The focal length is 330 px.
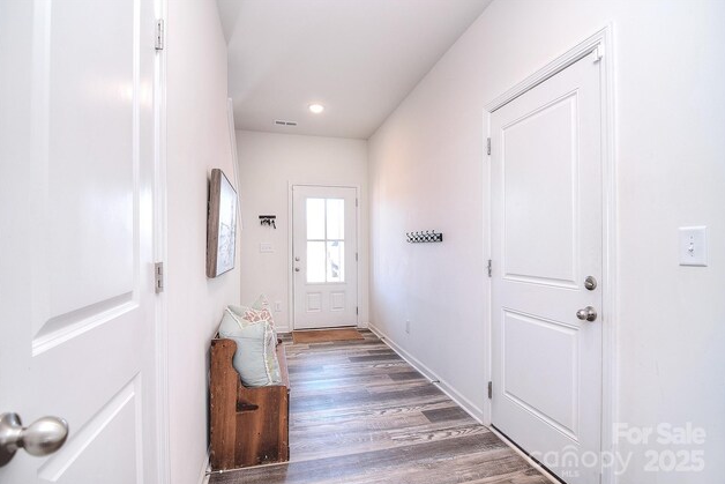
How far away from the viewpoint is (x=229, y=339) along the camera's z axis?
5.92 ft

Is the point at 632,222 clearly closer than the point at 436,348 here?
Yes

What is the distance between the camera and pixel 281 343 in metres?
2.68

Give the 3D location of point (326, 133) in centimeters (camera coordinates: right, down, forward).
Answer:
(-50, -149, 458)

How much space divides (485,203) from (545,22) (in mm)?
1001

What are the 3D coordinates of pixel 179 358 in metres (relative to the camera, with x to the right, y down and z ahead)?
(-0.69, 0.44, 1.25)

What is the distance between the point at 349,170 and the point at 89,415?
14.4 ft

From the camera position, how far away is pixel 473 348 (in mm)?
2315

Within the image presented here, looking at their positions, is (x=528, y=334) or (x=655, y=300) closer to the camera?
(x=655, y=300)

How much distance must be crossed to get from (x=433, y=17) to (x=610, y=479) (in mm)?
2719

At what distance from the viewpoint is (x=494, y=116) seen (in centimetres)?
211

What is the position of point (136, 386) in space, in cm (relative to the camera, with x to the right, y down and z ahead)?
(-61, 39, 89)

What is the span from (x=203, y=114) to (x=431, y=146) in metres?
1.88

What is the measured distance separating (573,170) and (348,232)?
3460 mm

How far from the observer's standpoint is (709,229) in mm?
1082

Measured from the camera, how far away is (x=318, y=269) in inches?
186

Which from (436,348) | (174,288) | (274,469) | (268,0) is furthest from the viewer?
(436,348)

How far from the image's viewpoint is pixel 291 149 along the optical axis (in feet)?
15.1

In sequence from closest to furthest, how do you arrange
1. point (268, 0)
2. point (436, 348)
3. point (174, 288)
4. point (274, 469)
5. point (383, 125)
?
point (174, 288)
point (274, 469)
point (268, 0)
point (436, 348)
point (383, 125)

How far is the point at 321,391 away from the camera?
2.70 meters

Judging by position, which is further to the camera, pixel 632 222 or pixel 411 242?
pixel 411 242

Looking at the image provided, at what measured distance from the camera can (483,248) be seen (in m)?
2.20

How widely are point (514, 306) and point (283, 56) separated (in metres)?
2.56
